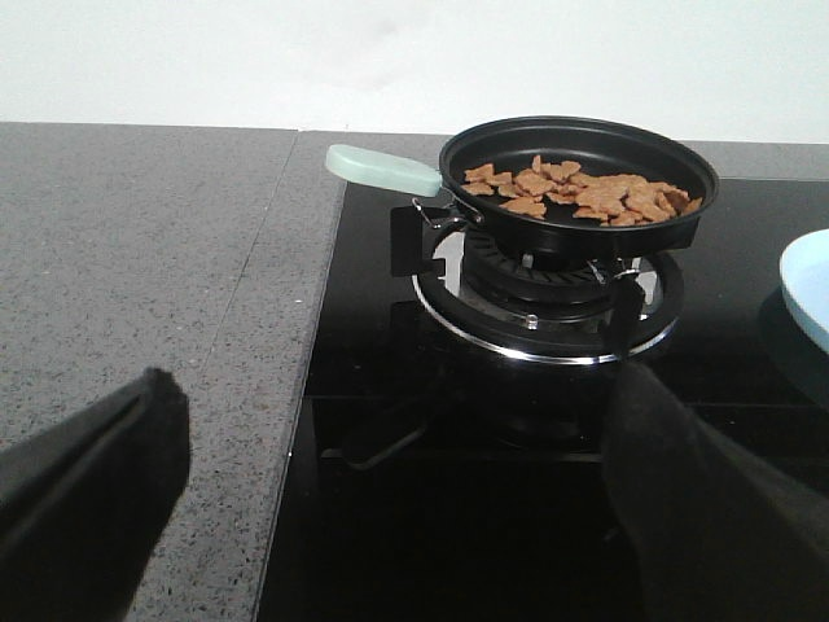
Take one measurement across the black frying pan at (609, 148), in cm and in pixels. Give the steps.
Actual size ≈ 20.7 cm
Opposite edges: (328, 155), (710, 204)
Size in pixels = √((710 - 328)² + (204 - 155)²) = 385 px
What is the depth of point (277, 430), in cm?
32.8
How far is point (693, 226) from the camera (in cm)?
34.5
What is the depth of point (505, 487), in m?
0.298
